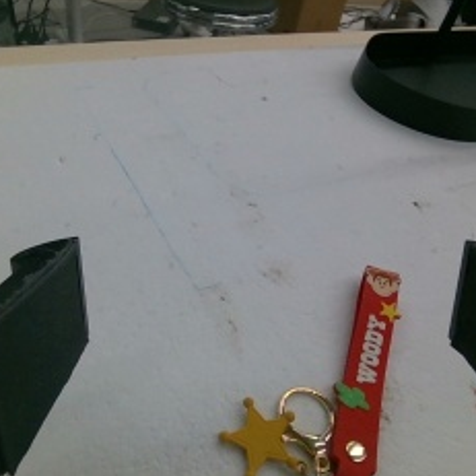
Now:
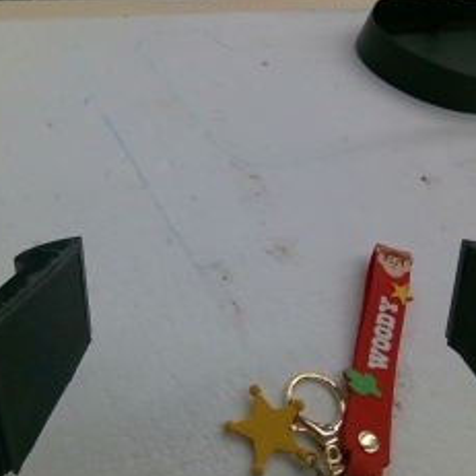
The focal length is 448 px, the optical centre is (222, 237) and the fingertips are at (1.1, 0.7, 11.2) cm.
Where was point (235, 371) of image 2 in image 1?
[231, 386]
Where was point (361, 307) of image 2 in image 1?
[352, 325]
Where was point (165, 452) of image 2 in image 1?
[164, 460]
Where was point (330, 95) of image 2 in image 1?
[326, 127]
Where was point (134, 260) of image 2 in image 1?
[138, 283]
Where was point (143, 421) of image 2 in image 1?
[143, 431]
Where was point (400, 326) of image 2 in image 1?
[388, 343]
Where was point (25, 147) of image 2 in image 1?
[39, 180]
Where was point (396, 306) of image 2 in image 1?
[384, 323]
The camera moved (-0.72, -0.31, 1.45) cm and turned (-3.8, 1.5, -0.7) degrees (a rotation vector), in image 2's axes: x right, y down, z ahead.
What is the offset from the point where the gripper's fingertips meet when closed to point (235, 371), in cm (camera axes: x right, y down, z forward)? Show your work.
In image 1: (231, 386)
Lens distortion: small, but the point shifts too little to triangulate reliably
Estimated depth ≈ 17.2 cm
Right of the camera = (x - centre x) * depth / focal length = (235 - 222) * 17.2 / 448 = 0.5 cm
Down from the camera = (y - centre y) * depth / focal length = (371 - 237) * 17.2 / 448 = 5.1 cm
From the fingertips = (right, down, depth) - fingertips = (0.5, 5.1, 17.2) - (1.1, 0.7, 11.2) = (-0.6, 4.4, 6.0) cm
Between the fingers? no
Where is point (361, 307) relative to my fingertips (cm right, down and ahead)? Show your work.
In image 1: (352, 325)
Lens distortion: small
Corrected for the turn = (352, 325) rotated by (3.8, -1.5, 0.7) degrees = (337, 295)
Disparity in x = 337 - 361 = -24 px
Pixels from centre = 337 - 222 = 115 px
Depth = (focal length * move right - pixels from centre * move ahead) / disparity = (448 * (-0.72) - 115 * 1.45) / (-24) = (-322.56 - 166.75) / (-24) = -489.31 / (-24) = 20.4 cm
Right of the camera = (x - centre x) * depth / focal length = (361 - 222) * 20.4 / 448 = 6.3 cm
Down from the camera = (y - centre y) * depth / focal length = (307 - 237) * 20.4 / 448 = 3.2 cm
From the fingertips = (right, down, depth) - fingertips = (6.3, 3.2, 20.4) - (1.1, 0.7, 11.2) = (5.2, 2.5, 9.2) cm
Between the fingers? no
